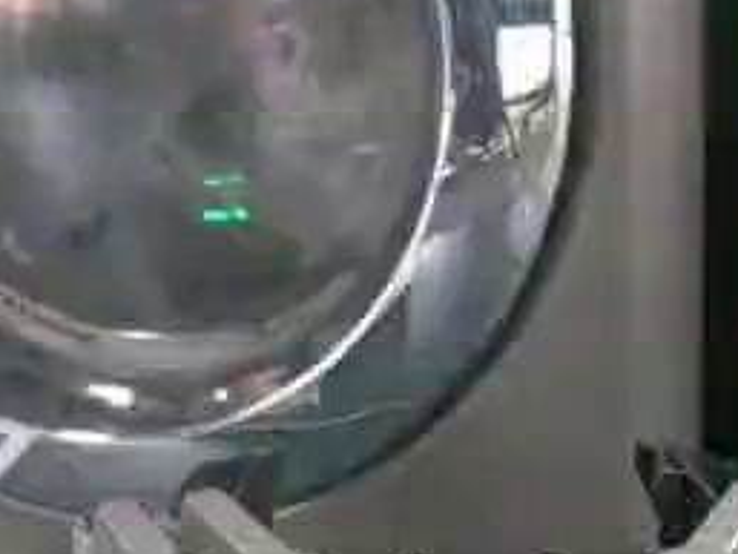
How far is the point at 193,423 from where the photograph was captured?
0.60m

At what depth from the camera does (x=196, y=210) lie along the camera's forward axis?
606 mm

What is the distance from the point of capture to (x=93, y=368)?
2.102ft

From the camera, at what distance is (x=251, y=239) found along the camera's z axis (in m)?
0.60

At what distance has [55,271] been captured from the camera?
64.3 cm

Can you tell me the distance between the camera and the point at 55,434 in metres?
0.62

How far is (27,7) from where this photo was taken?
597 millimetres
